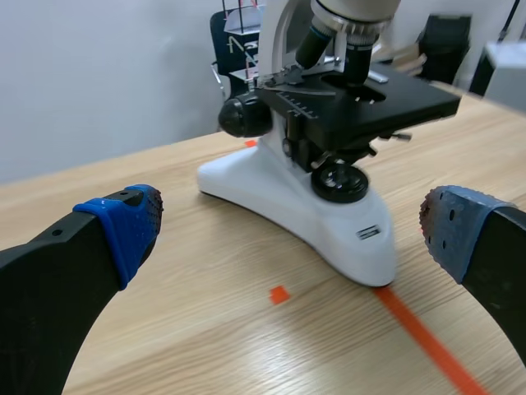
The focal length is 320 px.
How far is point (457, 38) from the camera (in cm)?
201.0
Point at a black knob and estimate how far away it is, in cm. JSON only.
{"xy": [245, 117], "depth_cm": 37.6}
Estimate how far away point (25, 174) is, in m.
1.193
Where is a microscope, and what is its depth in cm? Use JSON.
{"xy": [318, 106], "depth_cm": 26.5}
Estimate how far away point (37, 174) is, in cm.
122.2
